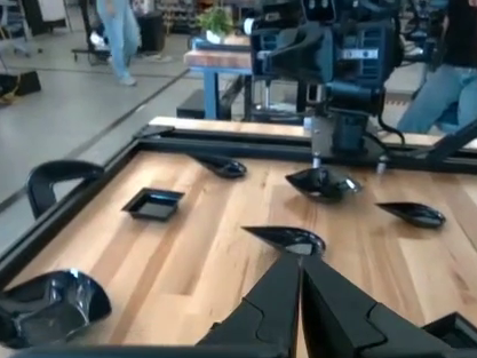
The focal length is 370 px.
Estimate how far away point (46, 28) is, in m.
5.368
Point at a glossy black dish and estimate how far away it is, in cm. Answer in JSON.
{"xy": [34, 313], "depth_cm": 31.5}
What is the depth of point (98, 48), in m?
5.437
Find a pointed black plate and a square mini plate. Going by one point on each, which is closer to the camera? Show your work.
Pointed black plate: at (296, 240), depth ~ 43.6 cm
Square mini plate: at (154, 204), depth ~ 50.6 cm
Compare the depths: 43.6 < 50.6
Closer to the camera: pointed black plate
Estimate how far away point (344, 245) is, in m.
0.449
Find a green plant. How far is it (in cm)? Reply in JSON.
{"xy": [213, 21], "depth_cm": 188.7}
